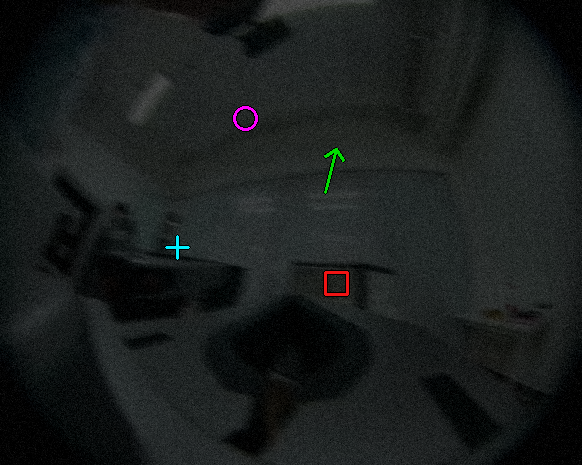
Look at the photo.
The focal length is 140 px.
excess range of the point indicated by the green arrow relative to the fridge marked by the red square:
0.59 meters
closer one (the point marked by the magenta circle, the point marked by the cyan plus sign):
the point marked by the magenta circle
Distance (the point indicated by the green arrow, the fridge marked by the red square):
1.54 meters
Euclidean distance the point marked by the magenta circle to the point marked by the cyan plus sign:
2.53 meters
